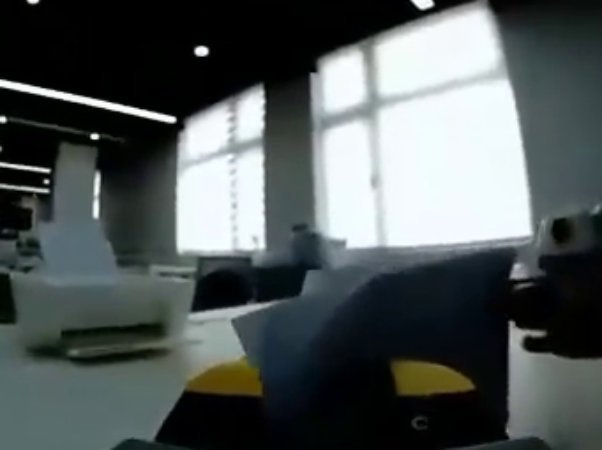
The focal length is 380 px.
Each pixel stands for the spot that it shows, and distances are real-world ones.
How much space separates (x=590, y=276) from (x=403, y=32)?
3.007 m

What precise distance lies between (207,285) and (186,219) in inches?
88.29

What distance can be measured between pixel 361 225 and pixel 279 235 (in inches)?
34.11

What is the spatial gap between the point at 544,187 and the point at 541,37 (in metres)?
1.079

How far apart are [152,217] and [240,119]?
7.530ft

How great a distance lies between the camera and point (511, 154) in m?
2.157

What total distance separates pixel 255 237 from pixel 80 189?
3395 millimetres

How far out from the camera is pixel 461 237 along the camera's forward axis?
2376mm

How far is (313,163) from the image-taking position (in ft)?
10.604

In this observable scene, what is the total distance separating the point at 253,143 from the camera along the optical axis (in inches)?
150.32

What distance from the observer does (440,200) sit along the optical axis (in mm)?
2494

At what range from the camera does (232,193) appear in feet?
13.213

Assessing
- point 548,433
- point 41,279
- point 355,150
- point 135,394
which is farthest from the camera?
point 355,150

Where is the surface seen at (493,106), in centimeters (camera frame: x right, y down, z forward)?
(132.9, -79.5, 223.3)

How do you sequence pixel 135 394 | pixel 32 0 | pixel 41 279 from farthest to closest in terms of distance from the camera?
pixel 32 0
pixel 41 279
pixel 135 394

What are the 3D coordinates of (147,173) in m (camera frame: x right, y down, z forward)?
(-2.437, -0.763, 5.506)

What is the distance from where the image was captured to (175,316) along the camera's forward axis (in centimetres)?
83.2

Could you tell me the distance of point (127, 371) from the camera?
22.66 inches

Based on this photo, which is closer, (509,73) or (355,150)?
(509,73)

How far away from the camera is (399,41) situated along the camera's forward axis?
108.06 inches

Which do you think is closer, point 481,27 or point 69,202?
point 481,27

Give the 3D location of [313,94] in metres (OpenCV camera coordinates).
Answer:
(0.110, -1.207, 3.306)

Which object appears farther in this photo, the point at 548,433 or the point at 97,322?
the point at 97,322
